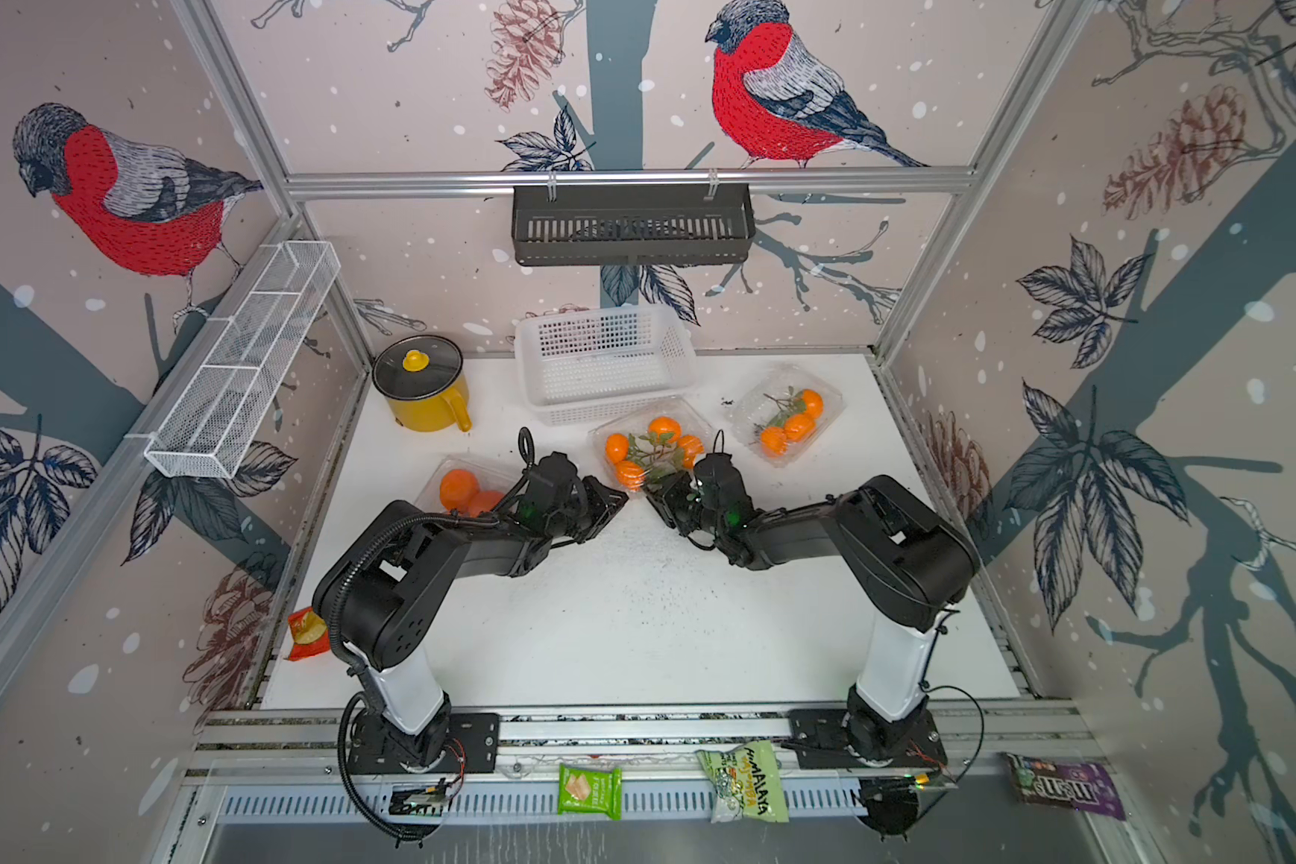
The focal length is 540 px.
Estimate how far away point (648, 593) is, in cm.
88.3
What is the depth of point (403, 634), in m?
0.472
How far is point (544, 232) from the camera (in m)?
0.950
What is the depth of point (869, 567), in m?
0.517
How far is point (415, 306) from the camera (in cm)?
117.3
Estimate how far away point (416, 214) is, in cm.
102.4
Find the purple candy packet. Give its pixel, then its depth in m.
(1088, 786), 0.699 m
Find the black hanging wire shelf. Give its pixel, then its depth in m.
(551, 228), 0.956 m
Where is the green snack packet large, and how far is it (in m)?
(749, 783), 0.706 m
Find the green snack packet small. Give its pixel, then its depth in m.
(579, 789), 0.699 m
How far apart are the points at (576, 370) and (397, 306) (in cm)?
41.3
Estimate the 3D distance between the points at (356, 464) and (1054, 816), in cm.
120.7
